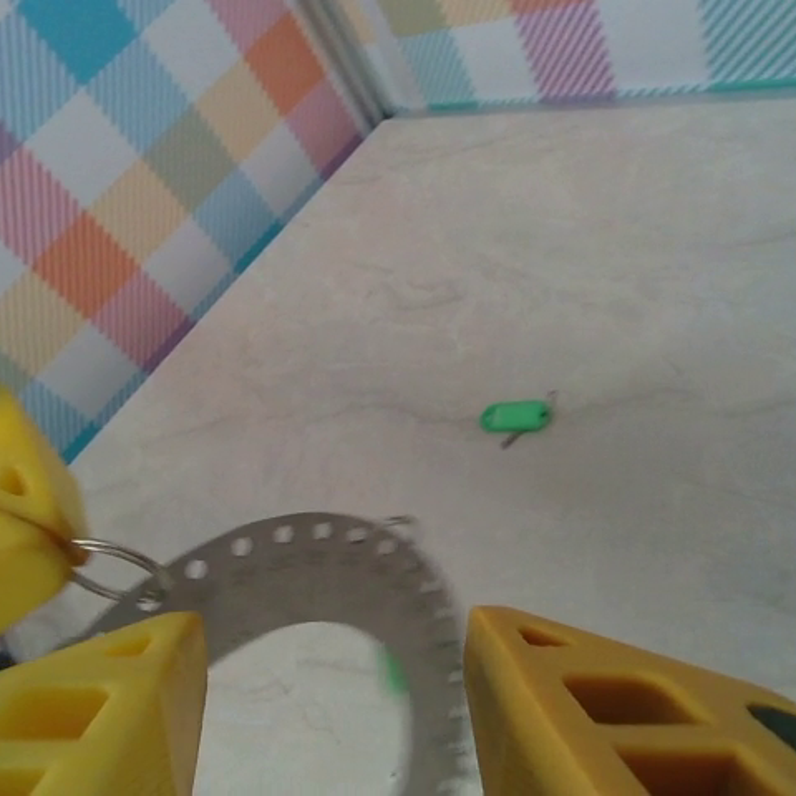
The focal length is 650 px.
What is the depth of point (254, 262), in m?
0.777
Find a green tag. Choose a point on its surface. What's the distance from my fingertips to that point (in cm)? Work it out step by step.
Where the fingertips would meet: at (332, 646), depth ≈ 9.3 cm
Green tag: at (516, 415), depth ≈ 43.0 cm
Ahead = object depth − fingertip depth = 43.0 − 9.3 = 33.7 cm
Right of the fingertips ≈ 12.7 cm
Down from the fingertips ≈ -2.5 cm
Total distance = √(ahead² + right² + down²) = √(33.7² + 12.7² + (-2.5)²) = 36.1 cm
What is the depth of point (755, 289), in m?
0.397
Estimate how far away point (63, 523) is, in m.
0.120
